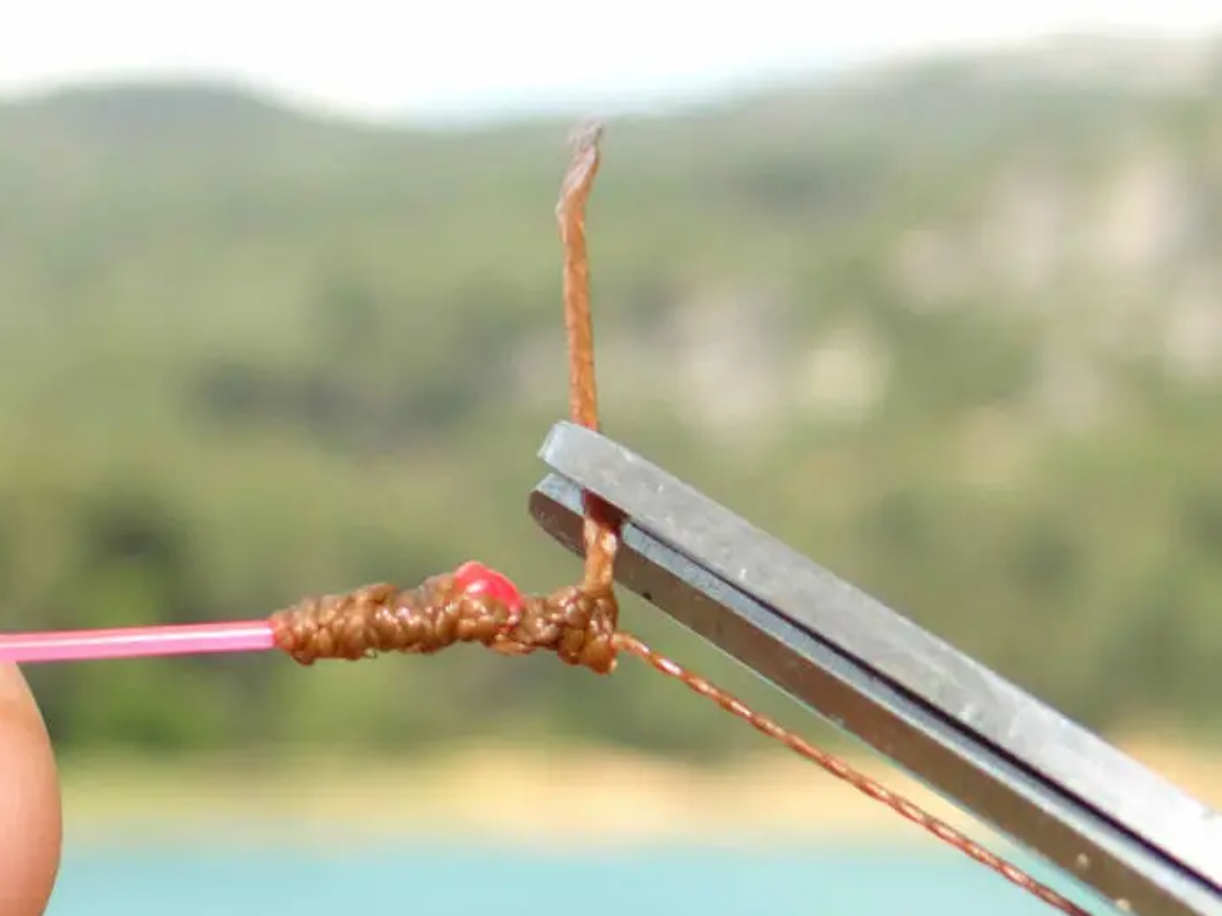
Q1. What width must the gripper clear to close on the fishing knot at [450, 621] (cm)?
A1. 0.3 cm.

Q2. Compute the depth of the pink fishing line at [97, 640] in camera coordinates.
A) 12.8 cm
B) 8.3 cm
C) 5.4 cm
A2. B)

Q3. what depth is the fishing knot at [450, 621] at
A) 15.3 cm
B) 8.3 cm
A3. B)

